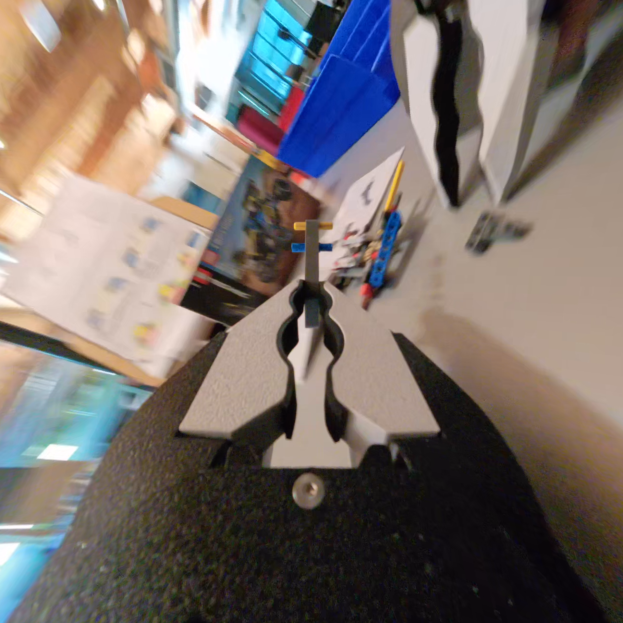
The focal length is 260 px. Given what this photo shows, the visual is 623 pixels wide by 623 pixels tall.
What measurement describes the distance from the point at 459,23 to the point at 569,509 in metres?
0.222

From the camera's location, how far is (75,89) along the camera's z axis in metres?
3.403

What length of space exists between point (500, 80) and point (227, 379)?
0.550 feet

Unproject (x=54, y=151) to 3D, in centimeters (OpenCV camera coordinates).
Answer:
(-331.8, -207.6, 338.1)

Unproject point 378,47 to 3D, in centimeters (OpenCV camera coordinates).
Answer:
(11.8, -46.2, 45.7)

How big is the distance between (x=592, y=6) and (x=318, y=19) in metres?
4.324

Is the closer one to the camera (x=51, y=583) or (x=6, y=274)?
(x=51, y=583)

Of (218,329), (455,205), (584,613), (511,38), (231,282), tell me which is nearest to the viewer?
(584,613)

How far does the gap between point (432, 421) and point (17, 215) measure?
514.0 cm

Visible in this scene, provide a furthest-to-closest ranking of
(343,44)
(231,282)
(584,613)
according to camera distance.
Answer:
(343,44)
(231,282)
(584,613)

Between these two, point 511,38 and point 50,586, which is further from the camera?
point 511,38

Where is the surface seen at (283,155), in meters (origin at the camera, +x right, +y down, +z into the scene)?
(-0.059, -0.328, 0.551)

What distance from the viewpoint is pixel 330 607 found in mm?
38

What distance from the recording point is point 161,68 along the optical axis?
14.300 ft

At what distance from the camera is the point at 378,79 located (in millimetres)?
327

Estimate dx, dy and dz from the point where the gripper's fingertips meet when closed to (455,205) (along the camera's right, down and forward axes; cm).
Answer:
(9.4, -5.4, 1.7)

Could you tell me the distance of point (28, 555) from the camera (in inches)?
116.61

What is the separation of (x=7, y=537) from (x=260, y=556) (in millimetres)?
3634

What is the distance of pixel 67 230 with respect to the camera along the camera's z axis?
1.723 ft

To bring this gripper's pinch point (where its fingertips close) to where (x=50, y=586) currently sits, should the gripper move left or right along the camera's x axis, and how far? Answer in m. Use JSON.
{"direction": "left", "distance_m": 0.042}

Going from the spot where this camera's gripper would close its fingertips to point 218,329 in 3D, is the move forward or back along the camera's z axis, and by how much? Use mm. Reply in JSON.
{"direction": "forward", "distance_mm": 549}

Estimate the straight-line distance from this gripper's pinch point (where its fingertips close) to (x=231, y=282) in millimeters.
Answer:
282

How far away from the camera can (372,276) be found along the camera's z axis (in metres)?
0.192

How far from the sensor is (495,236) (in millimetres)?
132

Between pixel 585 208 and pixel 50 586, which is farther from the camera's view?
pixel 585 208

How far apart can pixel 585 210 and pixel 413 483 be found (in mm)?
132

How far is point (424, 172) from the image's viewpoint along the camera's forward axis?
22.2 centimetres
